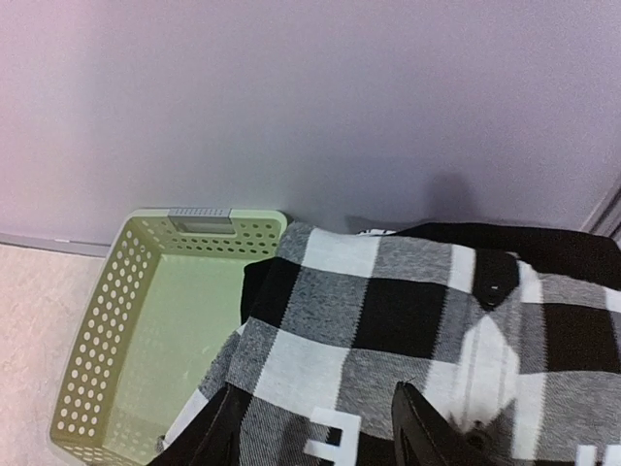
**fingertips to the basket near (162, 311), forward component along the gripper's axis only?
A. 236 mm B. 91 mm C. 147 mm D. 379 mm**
A

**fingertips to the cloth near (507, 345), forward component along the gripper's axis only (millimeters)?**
26 mm

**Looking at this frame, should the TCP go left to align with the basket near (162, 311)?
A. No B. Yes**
B

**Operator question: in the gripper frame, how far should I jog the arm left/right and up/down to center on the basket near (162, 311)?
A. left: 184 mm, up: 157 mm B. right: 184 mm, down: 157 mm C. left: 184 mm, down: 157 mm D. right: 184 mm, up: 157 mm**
C

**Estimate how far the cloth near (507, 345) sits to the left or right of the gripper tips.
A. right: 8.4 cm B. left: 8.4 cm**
A

